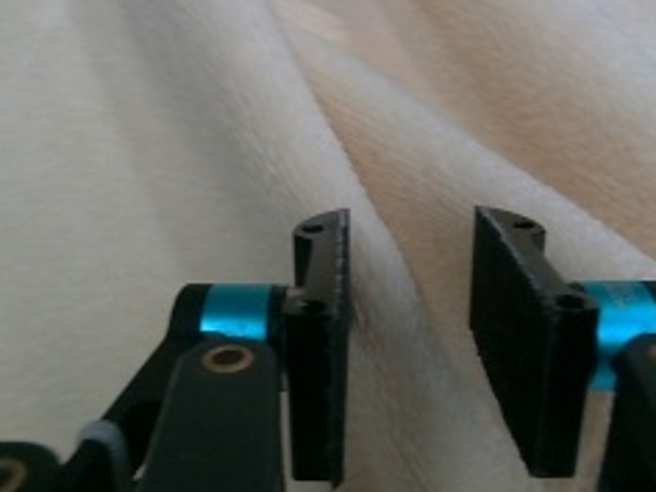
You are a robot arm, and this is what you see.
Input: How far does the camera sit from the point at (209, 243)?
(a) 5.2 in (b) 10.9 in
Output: a
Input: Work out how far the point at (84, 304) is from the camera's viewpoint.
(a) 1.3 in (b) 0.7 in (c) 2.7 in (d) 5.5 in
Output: d
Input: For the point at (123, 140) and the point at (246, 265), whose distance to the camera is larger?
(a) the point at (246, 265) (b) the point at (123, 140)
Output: b
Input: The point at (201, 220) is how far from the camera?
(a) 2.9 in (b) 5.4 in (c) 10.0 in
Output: b
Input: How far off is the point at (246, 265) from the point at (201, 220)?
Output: 0.6 in.
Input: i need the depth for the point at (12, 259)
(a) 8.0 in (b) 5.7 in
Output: b
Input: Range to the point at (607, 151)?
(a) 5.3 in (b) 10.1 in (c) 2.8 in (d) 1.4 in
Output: a
